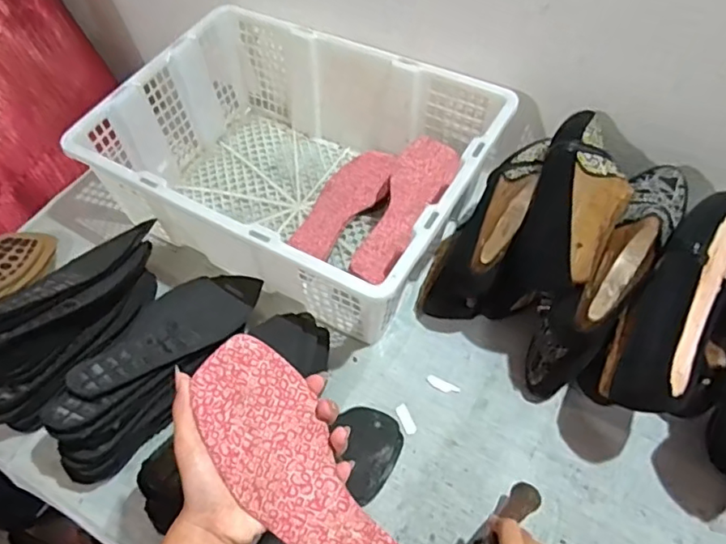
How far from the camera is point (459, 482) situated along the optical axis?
2.000 ft

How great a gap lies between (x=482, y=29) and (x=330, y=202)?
0.287 m

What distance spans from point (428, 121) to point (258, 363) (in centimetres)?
51.3

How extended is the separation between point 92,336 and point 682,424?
2.225ft

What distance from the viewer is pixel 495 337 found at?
71.1cm

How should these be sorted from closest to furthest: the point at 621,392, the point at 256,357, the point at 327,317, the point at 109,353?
the point at 256,357 < the point at 621,392 < the point at 109,353 < the point at 327,317

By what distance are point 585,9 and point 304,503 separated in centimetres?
58.7

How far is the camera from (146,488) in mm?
518

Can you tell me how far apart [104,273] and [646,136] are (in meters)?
0.660

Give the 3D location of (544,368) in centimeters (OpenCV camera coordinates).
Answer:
(19.6, 10.8, 64.5)

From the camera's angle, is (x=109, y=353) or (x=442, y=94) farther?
(x=442, y=94)

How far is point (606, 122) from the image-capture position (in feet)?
2.364

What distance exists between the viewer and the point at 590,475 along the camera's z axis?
0.617 m

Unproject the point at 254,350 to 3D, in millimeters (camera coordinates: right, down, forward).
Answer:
(-80, 57, 410)

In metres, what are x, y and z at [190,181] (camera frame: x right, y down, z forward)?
(-0.270, -0.139, 0.886)

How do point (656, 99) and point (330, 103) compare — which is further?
point (330, 103)

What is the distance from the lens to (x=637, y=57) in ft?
2.177

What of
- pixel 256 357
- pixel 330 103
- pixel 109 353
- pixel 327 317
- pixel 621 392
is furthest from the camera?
pixel 330 103

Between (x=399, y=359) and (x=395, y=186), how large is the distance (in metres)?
0.226

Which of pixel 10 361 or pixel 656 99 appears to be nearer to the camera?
pixel 10 361

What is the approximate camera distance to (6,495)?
121.5 cm

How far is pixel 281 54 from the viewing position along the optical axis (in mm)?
876

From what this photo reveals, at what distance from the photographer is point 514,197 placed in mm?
660
